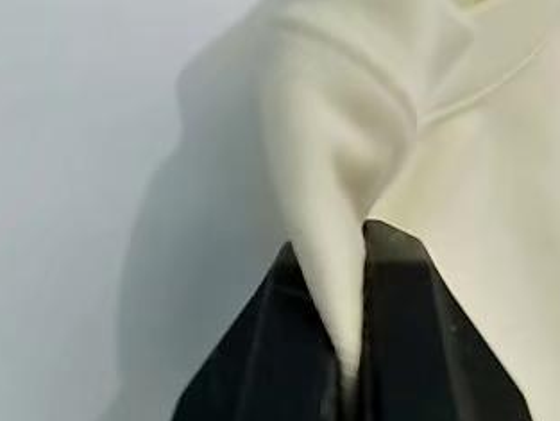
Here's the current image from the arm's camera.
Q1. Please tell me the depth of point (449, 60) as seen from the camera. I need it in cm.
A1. 9.7 cm

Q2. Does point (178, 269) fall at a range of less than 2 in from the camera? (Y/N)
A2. N

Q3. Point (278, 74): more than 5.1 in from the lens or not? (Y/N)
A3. N

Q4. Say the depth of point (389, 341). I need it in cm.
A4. 6.1 cm

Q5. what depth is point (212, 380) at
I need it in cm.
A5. 6.5 cm

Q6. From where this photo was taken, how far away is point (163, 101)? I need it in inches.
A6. 3.7 in

